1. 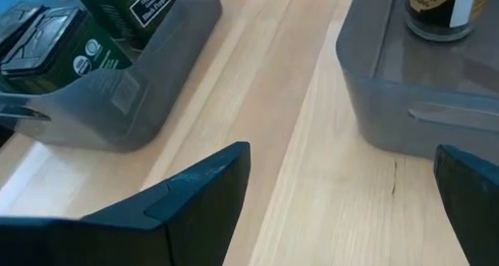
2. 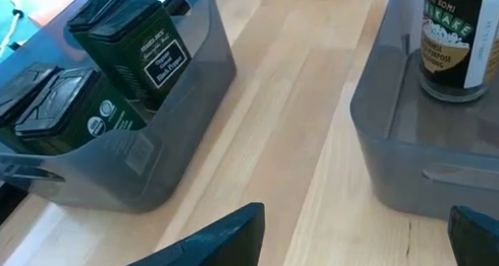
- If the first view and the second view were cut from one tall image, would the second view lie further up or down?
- up
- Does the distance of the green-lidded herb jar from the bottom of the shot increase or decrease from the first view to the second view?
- decrease
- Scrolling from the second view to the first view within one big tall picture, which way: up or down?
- down
